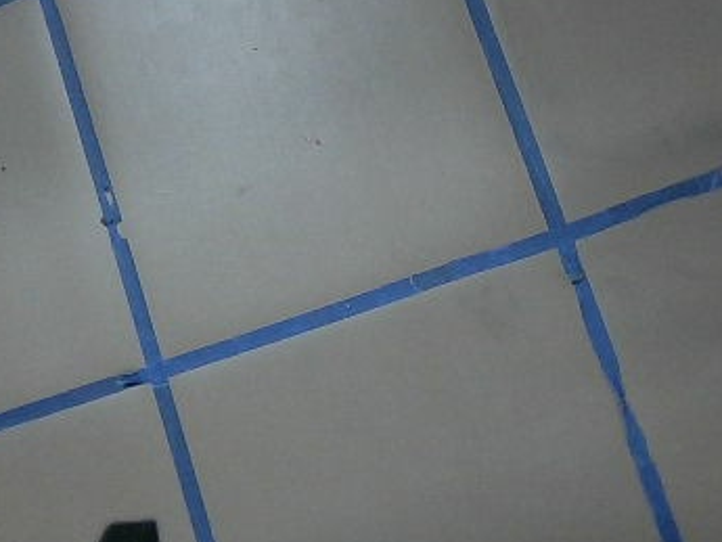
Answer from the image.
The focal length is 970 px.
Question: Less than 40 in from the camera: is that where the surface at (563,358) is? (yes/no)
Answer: Yes

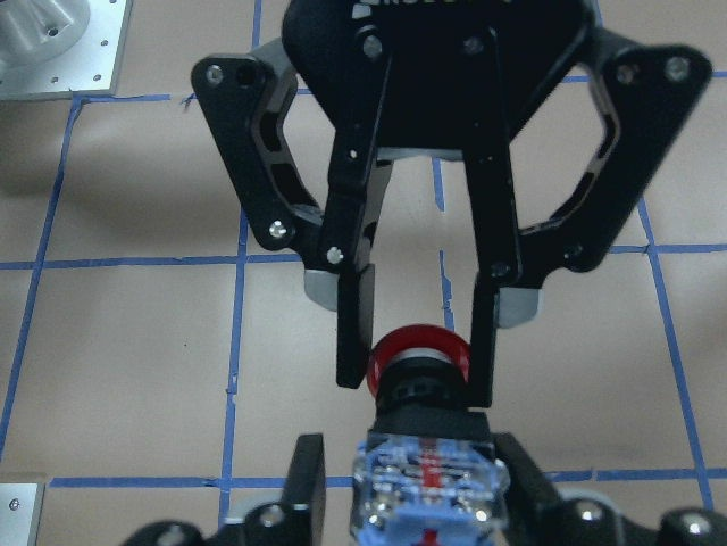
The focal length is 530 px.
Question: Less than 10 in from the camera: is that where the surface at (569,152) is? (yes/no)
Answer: No

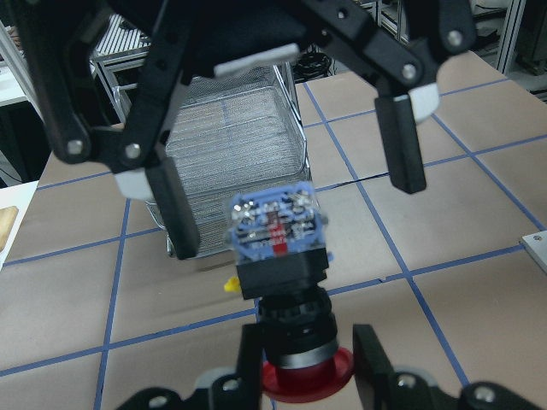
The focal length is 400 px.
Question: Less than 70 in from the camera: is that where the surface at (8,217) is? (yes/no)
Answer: Yes

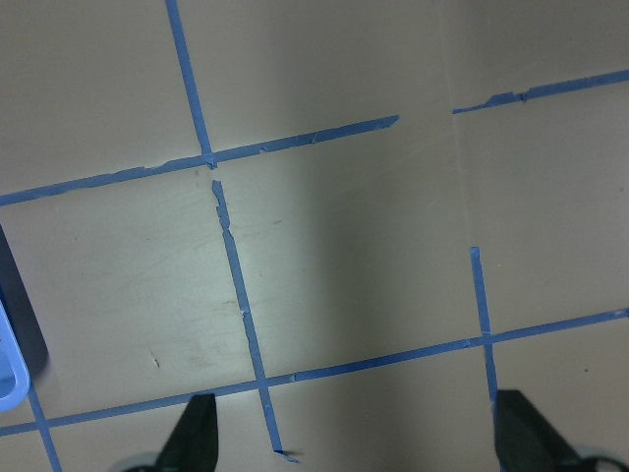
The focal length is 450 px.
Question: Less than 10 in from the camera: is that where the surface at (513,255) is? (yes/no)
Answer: No

